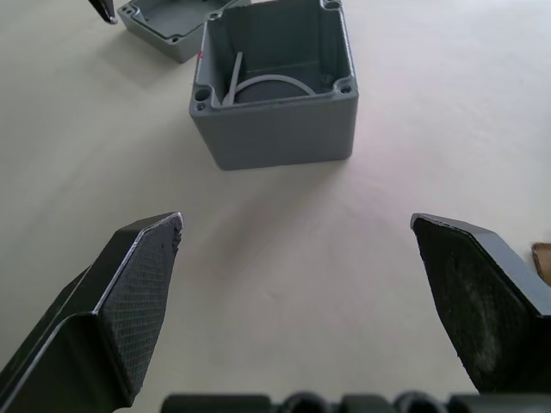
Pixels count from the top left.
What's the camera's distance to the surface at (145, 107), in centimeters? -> 21.1cm
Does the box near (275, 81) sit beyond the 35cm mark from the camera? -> no
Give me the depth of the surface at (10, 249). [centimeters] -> 17.3cm
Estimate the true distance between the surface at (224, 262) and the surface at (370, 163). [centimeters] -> 8.2cm
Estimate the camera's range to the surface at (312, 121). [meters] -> 0.141m
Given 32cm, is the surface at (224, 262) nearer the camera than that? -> yes
